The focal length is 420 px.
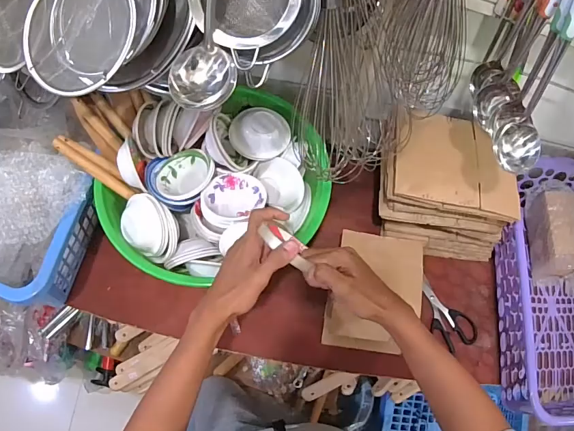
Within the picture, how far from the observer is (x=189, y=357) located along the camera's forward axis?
0.42m

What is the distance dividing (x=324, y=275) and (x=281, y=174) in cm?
21.9

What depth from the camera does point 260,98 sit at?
2.169 feet

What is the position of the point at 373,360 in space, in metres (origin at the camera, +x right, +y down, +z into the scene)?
(0.137, 0.227, 0.624)

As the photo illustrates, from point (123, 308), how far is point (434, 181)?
51.9 centimetres

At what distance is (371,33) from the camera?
0.48m

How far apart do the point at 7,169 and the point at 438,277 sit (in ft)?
2.37

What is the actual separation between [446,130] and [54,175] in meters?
0.61

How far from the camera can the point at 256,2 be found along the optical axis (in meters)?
0.34

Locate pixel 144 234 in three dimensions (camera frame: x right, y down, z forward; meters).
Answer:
(-0.194, 0.027, 0.551)

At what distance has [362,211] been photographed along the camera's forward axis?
2.468 ft

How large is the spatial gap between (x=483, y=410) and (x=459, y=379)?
5.0 centimetres

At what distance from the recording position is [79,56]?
1.091ft

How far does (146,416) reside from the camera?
0.39 m

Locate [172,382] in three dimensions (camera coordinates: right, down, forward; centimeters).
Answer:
(-11.9, 17.7, 40.8)

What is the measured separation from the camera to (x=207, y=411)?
2.441 feet

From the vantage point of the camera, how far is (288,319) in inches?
24.84
